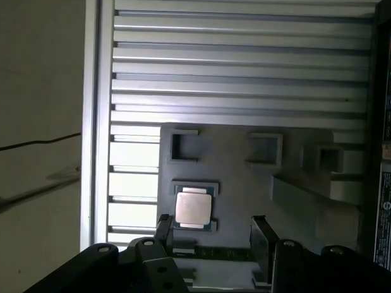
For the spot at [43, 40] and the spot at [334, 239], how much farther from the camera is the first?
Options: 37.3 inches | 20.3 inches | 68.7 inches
37.3 inches
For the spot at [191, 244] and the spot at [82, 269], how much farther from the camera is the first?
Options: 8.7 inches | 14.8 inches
8.7 inches
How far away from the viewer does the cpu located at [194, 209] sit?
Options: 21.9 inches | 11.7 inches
11.7 inches
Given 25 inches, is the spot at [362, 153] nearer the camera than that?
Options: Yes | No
Yes
